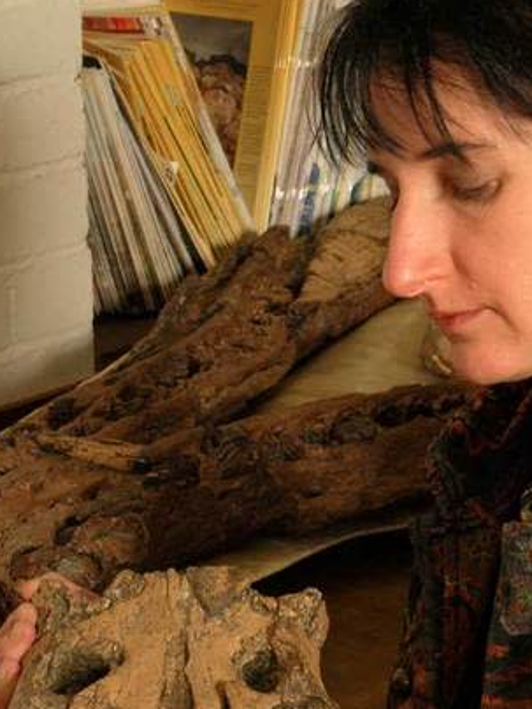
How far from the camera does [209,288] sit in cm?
245

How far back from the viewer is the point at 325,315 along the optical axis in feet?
8.18

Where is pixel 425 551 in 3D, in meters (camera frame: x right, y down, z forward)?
(0.12, 0.15, 1.40)

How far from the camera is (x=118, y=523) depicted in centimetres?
182

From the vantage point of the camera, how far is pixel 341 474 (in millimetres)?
2057

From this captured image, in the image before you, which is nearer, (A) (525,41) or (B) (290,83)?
(A) (525,41)

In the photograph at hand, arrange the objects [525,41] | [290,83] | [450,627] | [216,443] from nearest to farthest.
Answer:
[525,41], [450,627], [216,443], [290,83]

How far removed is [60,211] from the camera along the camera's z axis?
2.44 metres

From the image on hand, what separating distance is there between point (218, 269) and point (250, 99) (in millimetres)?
467

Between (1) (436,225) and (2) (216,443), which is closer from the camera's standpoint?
(1) (436,225)

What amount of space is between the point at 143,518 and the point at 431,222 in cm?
72

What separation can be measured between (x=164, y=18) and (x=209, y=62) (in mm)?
101

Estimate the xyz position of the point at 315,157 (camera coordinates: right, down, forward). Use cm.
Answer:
(7, -29, 285)

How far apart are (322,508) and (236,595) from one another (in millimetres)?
842

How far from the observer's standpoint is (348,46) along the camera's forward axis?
4.13 feet

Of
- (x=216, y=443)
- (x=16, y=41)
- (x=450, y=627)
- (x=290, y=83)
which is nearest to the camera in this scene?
(x=450, y=627)

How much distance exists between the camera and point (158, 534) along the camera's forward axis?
185cm

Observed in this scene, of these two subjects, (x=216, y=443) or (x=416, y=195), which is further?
(x=216, y=443)

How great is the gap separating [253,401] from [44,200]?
0.38m

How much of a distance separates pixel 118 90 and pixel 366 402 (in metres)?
0.79

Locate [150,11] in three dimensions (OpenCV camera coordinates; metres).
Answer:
(-0.17, -0.51, 2.88)

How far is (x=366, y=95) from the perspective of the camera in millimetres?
1232

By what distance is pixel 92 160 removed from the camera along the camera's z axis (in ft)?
8.79
